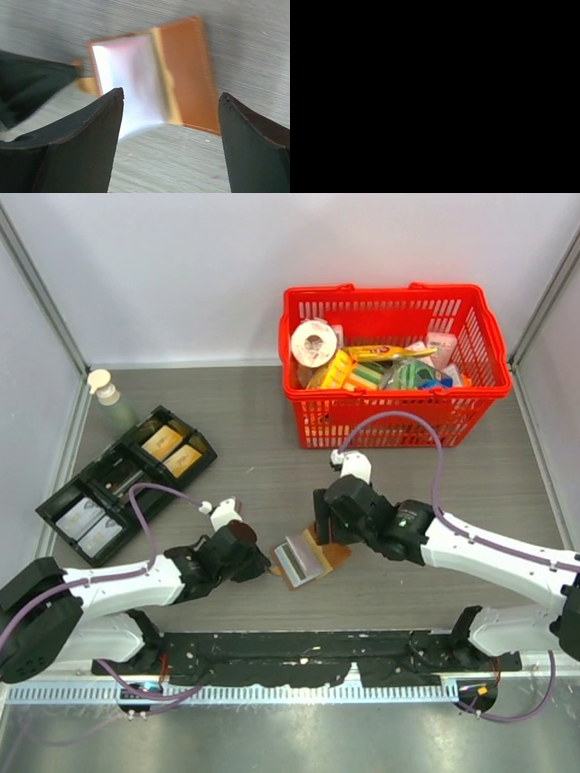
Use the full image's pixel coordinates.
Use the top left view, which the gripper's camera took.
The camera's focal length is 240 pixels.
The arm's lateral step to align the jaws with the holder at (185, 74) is 1.5 centimeters to the right.
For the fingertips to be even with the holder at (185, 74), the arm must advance 7.5 centimeters.
